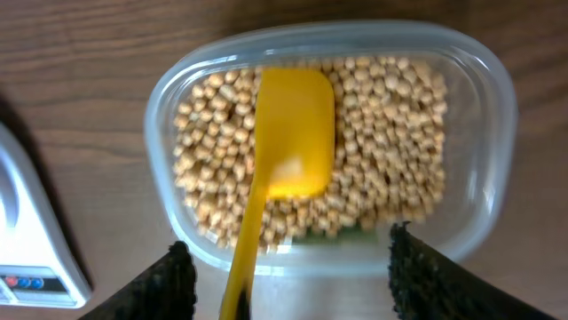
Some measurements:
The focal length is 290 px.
Query: From this vantage point, how far off is the container at (497, 133)?
Result: The picture puts the container at (497, 133) at a depth of 11.9 centimeters.
Query: How far into the scene is the yellow scoop at (293, 133), counting from the camera?
Result: Relative to the camera, the yellow scoop at (293, 133) sits at a depth of 12.7 centimeters.
Query: Is the scale at (26, 232) less than 40 centimeters away from where the picture was taken?
Result: yes
